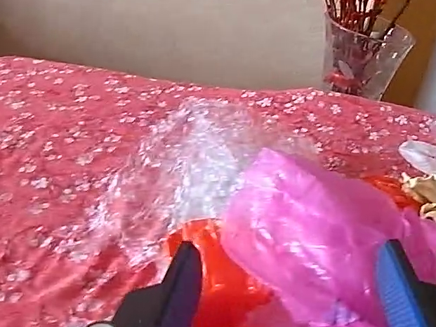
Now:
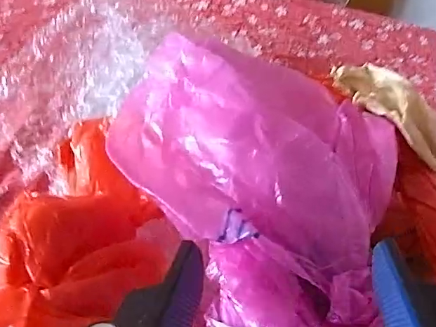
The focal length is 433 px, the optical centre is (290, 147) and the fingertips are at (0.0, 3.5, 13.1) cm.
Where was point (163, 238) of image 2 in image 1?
[269, 319]
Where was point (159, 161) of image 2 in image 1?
[271, 261]
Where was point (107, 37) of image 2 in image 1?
[197, 142]
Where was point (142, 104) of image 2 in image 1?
[246, 211]
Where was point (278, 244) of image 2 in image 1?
[368, 325]
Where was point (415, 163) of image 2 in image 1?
out of view
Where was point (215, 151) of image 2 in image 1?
[316, 254]
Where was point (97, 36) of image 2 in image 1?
[190, 141]
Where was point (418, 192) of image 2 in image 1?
out of view
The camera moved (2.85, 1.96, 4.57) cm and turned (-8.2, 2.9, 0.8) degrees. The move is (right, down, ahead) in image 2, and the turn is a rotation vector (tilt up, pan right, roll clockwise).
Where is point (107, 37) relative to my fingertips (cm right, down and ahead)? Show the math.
In image 1: (197, 142)
Lens distortion: too large to triangulate
Depth by eye ~ 22.1 cm
Right of the camera ~ -10.3 cm
Down from the camera ~ -6.1 cm
From the fingertips = (right, down, depth) - fingertips = (-10.3, -6.1, 22.1) - (0.0, 3.5, 13.1) = (-10.3, -9.6, 9.0) cm
Is that point where the fingertips would close? no
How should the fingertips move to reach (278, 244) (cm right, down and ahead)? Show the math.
In image 1: (368, 325)
Lens distortion: too large to triangulate
Depth by eye ~ 13.3 cm
Right of the camera = (x - centre x) * depth / focal length = (278 - 290) * 13.3 / 433 = -0.4 cm
Down from the camera = (y - centre y) * depth / focal length = (244 - 147) * 13.3 / 433 = 3.0 cm
From the fingertips = (right, down, depth) - fingertips = (-0.4, 3.0, 13.3) - (0.0, 3.5, 13.1) = (-0.4, -0.5, 0.2) cm
Is that point where the fingertips would close? yes
